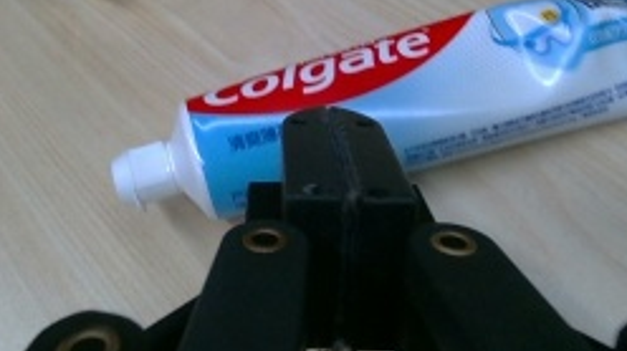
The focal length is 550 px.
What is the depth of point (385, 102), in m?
0.158
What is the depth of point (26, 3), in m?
0.250
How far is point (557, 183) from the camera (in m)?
0.168
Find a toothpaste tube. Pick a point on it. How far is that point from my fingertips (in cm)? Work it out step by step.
Where the fingertips would meet: pixel (315, 143), depth ≈ 11.2 cm
Toothpaste tube: pixel (534, 66), depth ≈ 16.3 cm
Forward = object depth − fingertip depth = 16.3 − 11.2 = 5.1 cm
Right of the fingertips ≈ 6.9 cm
Down from the fingertips ≈ -2.0 cm
Total distance = √(forward² + right² + down²) = √(5.1² + 6.9² + (-2.0)²) = 8.8 cm
